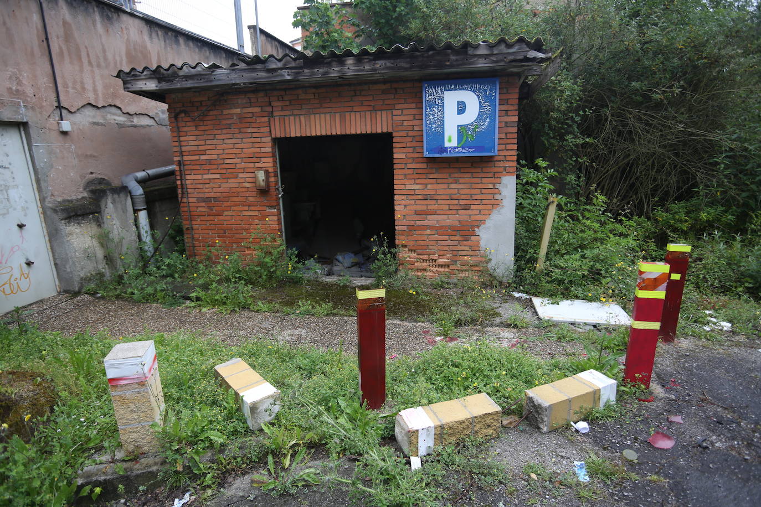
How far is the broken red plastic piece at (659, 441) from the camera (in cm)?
288.9
